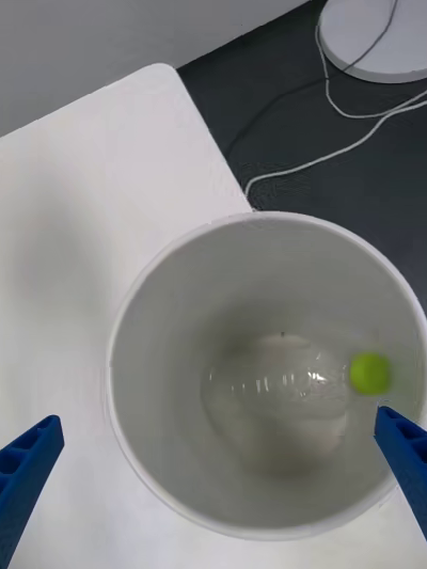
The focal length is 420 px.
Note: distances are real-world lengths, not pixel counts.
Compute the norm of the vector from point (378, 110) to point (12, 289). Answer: Roughly 1424 mm
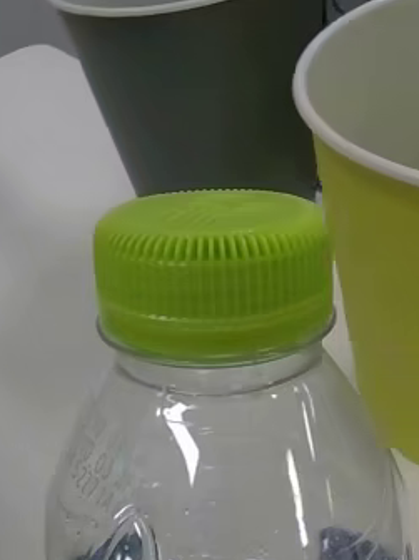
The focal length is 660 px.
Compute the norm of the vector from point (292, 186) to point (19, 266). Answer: Roughly 277 mm
